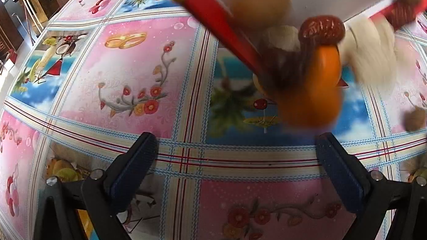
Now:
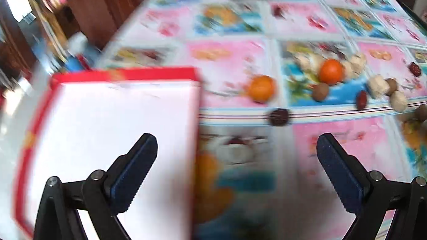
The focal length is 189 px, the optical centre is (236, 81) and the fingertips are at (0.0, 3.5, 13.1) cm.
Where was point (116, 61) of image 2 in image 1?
[37, 50]
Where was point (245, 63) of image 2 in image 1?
[163, 54]
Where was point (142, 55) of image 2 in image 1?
[61, 41]
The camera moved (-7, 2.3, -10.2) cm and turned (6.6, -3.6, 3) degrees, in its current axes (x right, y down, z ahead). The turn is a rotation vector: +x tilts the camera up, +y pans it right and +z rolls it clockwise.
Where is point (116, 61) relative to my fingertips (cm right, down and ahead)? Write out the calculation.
Same point in image 1: (37, 50)
Lens distortion: too large to triangulate
Depth ≈ 28.0 cm
Right of the camera ≈ -20.8 cm
Down from the camera ≈ -3.5 cm
From the fingertips = (right, down, depth) - fingertips = (-20.8, -3.5, 28.0) - (0.0, 3.5, 13.1) = (-20.8, -7.0, 14.9) cm
Between the fingers? no
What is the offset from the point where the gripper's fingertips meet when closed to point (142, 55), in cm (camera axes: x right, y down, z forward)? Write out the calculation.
Same point in image 1: (61, 41)
Lens distortion: too large to triangulate
Depth ≈ 29.4 cm
Right of the camera ≈ -16.1 cm
Down from the camera ≈ -4.5 cm
From the fingertips = (right, down, depth) - fingertips = (-16.1, -4.5, 29.4) - (0.0, 3.5, 13.1) = (-16.1, -8.0, 16.3) cm
Between the fingers? no
